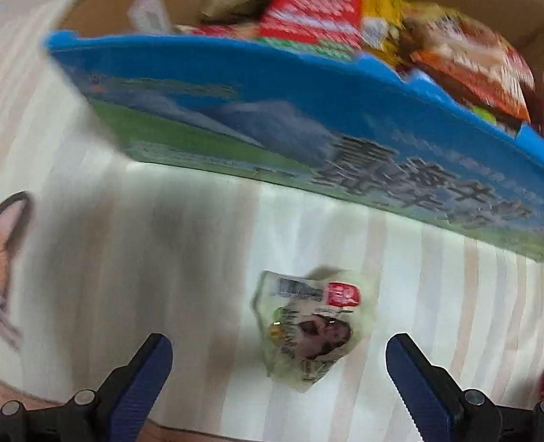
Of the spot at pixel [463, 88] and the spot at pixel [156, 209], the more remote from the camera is the spot at pixel [156, 209].
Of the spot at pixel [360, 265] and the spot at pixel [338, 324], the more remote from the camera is the spot at pixel [360, 265].
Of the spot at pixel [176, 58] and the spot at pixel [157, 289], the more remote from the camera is the spot at pixel [157, 289].
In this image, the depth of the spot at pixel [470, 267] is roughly 6.5 inches.
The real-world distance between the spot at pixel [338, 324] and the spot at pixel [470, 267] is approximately 4.3 inches.
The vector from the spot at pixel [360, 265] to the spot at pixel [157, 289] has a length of 4.4 inches.
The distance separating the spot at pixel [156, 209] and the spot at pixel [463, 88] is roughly 6.8 inches.
